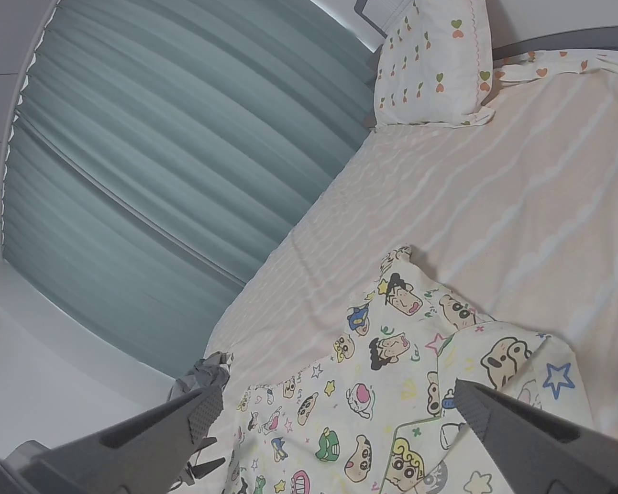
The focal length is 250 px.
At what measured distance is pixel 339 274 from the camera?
52.6 cm

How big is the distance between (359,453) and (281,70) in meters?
1.605

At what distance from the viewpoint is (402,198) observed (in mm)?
490

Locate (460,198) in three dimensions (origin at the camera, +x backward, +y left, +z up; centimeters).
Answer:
(-32.9, -22.6, 7.6)

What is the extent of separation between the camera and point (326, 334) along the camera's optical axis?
421 mm

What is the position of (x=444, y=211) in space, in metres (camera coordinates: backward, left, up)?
(-0.349, -0.209, 0.058)

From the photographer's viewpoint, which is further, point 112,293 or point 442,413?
point 112,293

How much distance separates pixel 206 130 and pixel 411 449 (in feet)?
5.336

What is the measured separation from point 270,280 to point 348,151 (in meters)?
0.900

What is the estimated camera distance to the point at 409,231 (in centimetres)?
40.1

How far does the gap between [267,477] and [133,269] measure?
1.959 metres

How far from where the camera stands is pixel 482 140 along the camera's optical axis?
367 millimetres

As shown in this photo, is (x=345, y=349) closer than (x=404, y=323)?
No

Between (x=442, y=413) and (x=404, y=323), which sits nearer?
(x=442, y=413)

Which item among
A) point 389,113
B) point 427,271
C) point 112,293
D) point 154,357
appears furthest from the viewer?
point 154,357

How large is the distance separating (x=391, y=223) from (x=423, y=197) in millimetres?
79

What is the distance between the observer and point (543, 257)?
17.4 cm

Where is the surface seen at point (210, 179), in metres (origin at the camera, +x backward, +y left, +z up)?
(-1.474, 0.614, 0.420)

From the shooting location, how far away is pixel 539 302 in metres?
0.157

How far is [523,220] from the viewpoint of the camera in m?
0.213

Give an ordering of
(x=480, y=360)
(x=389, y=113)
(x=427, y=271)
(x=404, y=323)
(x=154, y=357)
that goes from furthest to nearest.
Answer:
(x=154, y=357)
(x=389, y=113)
(x=427, y=271)
(x=404, y=323)
(x=480, y=360)

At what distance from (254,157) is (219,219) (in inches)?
18.21

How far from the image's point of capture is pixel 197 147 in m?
1.389
